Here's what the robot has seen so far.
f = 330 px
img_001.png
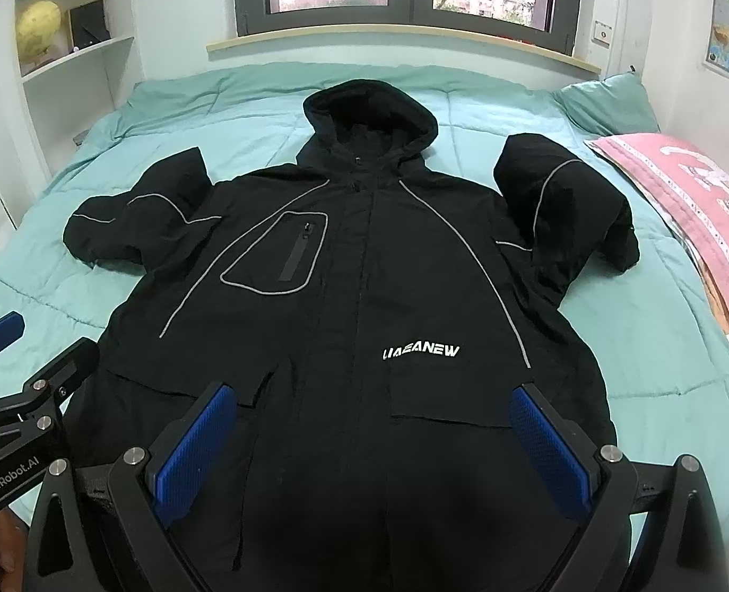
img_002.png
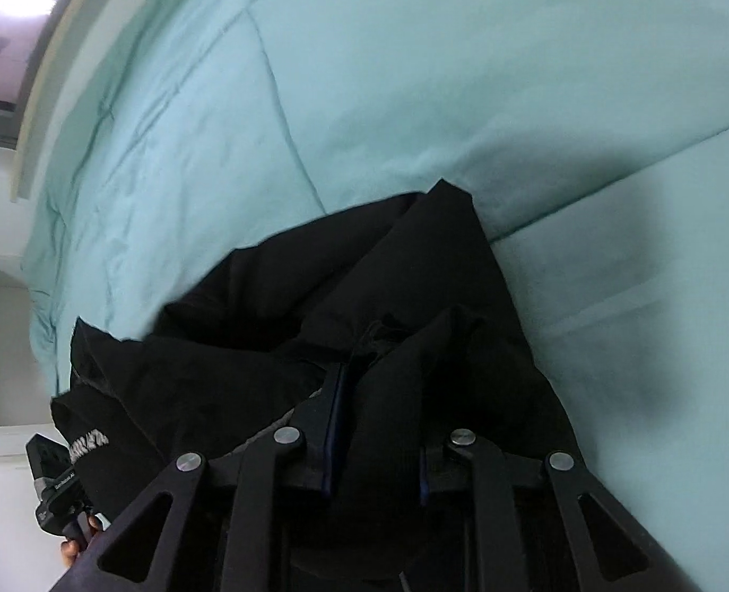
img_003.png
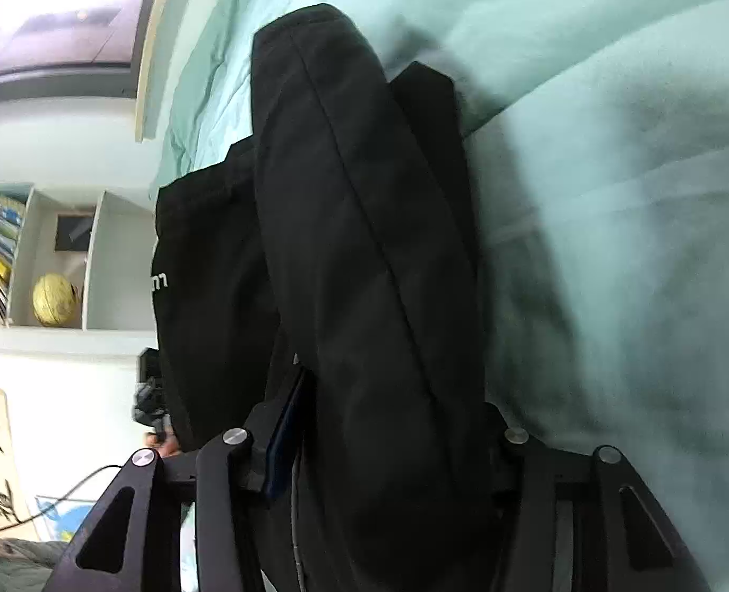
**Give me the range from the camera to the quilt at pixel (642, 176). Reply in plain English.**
69 millimeters from the camera.

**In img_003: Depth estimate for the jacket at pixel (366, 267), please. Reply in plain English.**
About 84 millimeters from the camera.

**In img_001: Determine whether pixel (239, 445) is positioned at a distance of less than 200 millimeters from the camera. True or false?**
False.

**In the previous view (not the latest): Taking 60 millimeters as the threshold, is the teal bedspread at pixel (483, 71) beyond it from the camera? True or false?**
True.

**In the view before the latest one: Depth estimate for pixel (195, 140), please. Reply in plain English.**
Roughly 257 millimeters.

